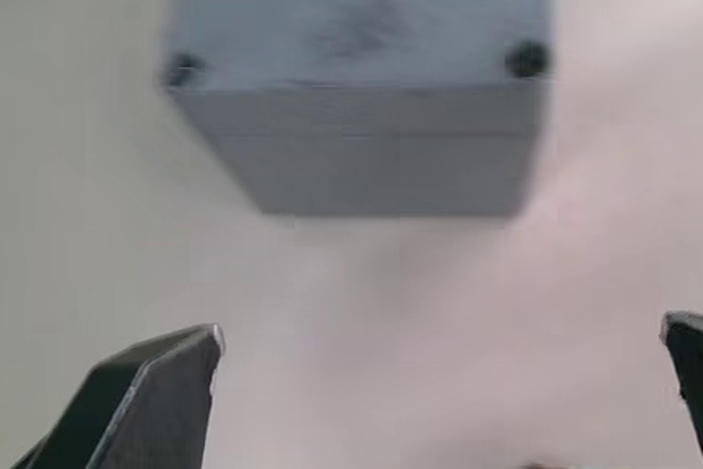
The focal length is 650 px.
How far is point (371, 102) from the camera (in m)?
0.126
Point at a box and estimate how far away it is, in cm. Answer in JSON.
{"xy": [366, 163], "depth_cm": 15.1}
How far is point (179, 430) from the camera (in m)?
0.083
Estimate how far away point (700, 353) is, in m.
0.091
